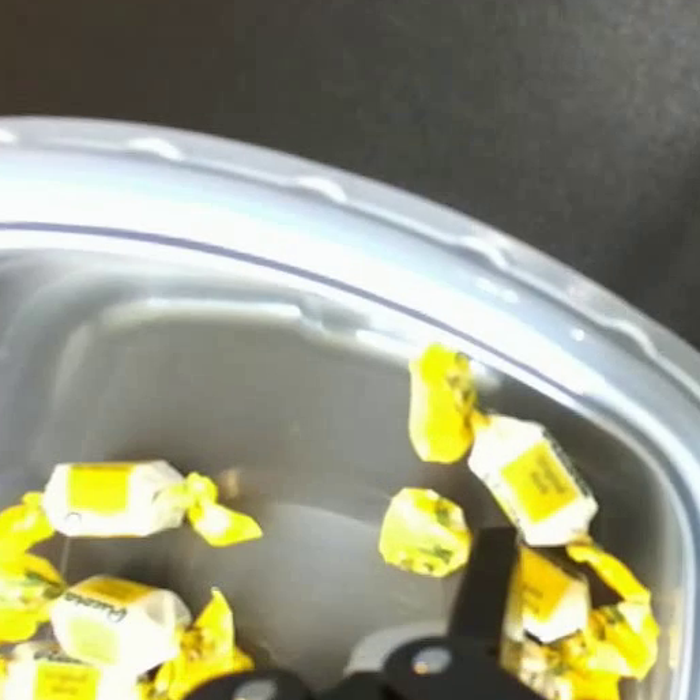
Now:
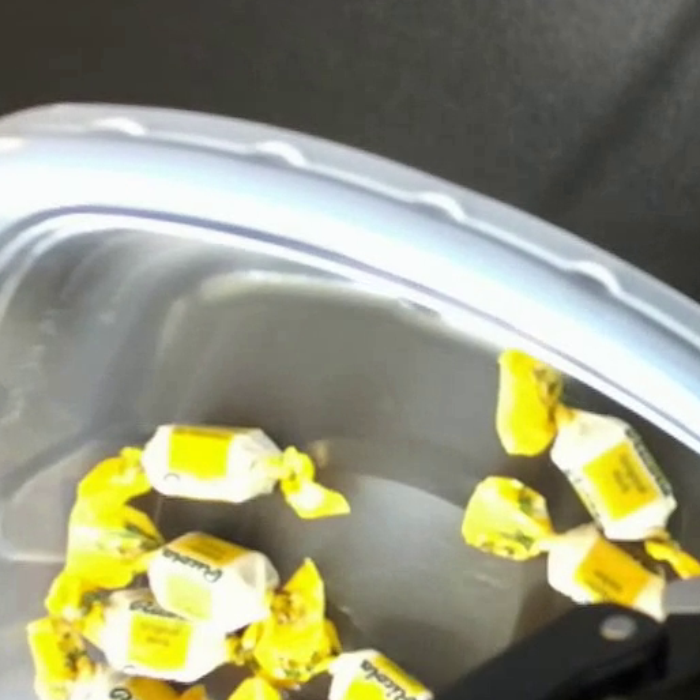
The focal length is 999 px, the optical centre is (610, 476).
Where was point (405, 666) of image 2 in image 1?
out of view
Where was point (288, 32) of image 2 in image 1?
[307, 48]
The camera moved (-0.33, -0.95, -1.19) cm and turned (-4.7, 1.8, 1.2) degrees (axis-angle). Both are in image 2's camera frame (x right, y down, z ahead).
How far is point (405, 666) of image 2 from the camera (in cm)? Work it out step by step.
Match in image 1: out of view, so can't triangulate
Depth by eye ≈ 20.9 cm
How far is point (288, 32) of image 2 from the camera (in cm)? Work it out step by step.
Match in image 1: (307, 48)
Lens distortion: small
With the camera's turn undone = (307, 48) rotated by (4.7, -1.8, -1.2) degrees = (249, -51)
Shift in y = -51 - 32 = -83 px
Pixels from centre = -51 - 476 = -527 px
Depth = (focal length · move down - pixels from centre · move ahead) / shift = (999 · (-0.95) - (-527) · (-1.19)) / (-83) = (-949.05 - 627.13) / (-83) = -1576.18 / (-83) = 19.0 cm
